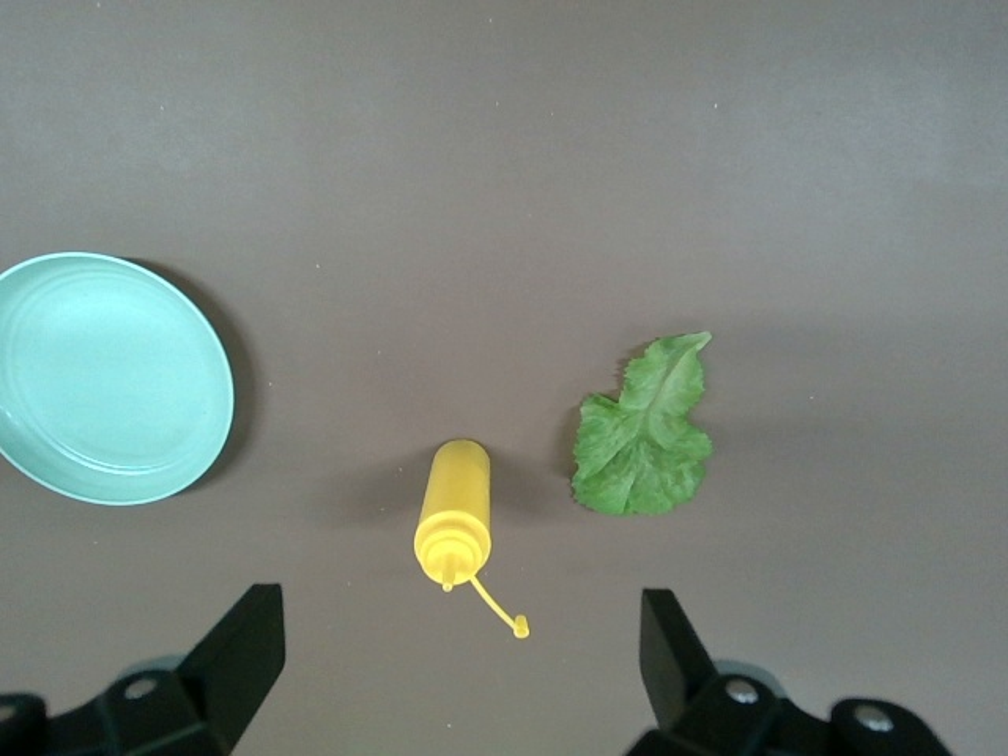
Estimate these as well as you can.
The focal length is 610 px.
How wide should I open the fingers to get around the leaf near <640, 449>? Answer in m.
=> For the leaf near <640, 449>, the width is 0.088 meters.
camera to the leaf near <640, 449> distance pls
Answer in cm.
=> Along the camera's viewing axis, the leaf near <640, 449> is 49.9 centimeters out.
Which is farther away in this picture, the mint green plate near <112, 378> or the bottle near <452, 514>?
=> Comparing how far the mint green plate near <112, 378> and the bottle near <452, 514> are from the camera, the farther is the mint green plate.
